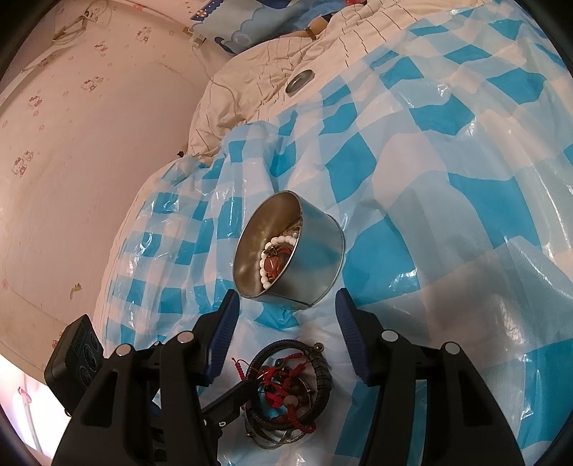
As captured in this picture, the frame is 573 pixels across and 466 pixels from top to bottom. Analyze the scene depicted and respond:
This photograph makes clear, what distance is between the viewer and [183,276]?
1.272ft

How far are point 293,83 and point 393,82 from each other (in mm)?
444

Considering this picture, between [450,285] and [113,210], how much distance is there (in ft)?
3.171

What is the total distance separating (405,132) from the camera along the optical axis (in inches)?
5.43

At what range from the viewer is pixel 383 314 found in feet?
0.403

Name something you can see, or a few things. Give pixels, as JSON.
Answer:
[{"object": "pink wall", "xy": [89, 161]}]

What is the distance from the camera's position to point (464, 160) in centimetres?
9.8

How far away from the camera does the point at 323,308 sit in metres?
0.162

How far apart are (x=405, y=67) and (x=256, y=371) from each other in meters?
0.363

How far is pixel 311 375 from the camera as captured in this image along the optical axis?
14.4 cm

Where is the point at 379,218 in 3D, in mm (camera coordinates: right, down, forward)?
(63, -15, 143)

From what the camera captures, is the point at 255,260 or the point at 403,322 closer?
the point at 403,322

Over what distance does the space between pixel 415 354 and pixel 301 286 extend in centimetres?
10.4

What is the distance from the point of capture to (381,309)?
12.5 centimetres

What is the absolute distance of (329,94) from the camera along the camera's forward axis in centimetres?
33.5

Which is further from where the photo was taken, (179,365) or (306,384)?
(306,384)

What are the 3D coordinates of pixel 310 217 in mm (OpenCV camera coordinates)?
(16, -16, 161)

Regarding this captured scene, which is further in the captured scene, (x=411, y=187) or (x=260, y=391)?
(x=260, y=391)
